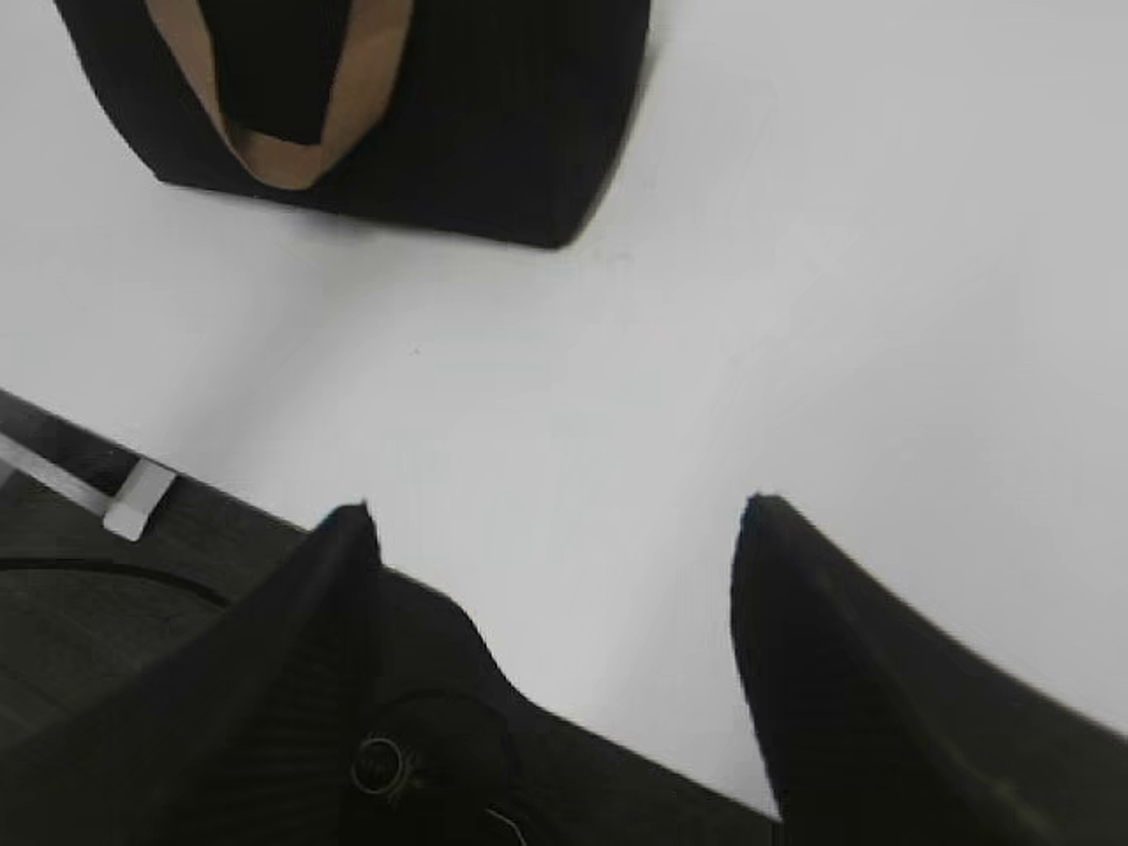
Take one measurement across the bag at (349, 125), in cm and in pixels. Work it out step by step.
True span ≈ 26.6 cm
Edge pixels: (113, 125), (631, 125)
Span in the image = 631 - 113 = 518 px
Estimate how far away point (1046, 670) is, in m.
0.32
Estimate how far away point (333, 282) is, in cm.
43.5
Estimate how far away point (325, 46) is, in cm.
37.3
